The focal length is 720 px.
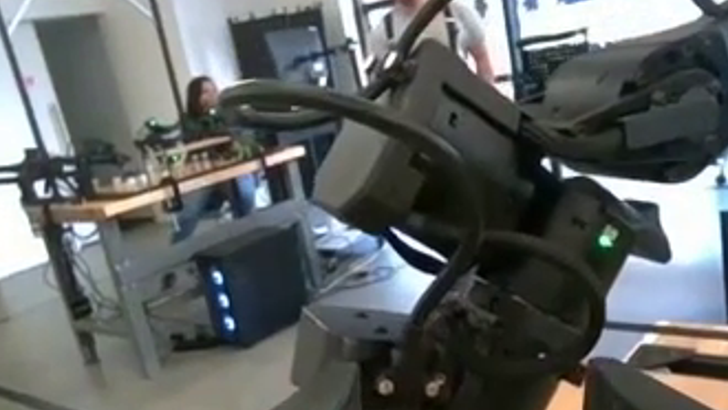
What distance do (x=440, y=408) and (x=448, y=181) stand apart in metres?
0.09

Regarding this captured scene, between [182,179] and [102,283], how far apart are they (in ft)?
2.13

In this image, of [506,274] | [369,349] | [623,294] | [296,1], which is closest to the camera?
[369,349]

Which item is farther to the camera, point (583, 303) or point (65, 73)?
point (65, 73)

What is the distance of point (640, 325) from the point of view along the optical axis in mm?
2734

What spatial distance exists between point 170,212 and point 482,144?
3.23m

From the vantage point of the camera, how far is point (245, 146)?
389.4 centimetres

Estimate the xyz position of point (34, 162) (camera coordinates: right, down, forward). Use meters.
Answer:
(-1.577, -0.199, 3.544)

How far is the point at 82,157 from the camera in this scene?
342.5cm

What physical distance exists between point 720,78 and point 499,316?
137 mm

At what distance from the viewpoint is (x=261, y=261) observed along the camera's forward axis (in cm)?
346.3

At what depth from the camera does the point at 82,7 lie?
4.16 metres

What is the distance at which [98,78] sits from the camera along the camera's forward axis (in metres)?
4.19

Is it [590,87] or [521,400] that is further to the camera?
[590,87]

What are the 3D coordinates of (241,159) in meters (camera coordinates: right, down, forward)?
(-0.613, -0.222, 3.697)

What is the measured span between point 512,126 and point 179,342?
3515 millimetres

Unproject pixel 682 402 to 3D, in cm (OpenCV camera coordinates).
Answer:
(3.9, 2.4, 8.4)

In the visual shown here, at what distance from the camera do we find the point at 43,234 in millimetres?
3566

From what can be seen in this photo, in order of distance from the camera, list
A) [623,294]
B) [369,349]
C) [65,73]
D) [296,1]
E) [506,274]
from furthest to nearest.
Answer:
[296,1] > [65,73] > [623,294] > [506,274] > [369,349]

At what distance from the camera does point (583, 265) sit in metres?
0.28

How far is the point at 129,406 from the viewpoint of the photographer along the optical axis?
3002 millimetres

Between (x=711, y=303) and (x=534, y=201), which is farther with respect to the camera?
(x=711, y=303)

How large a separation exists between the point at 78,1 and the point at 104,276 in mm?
1671
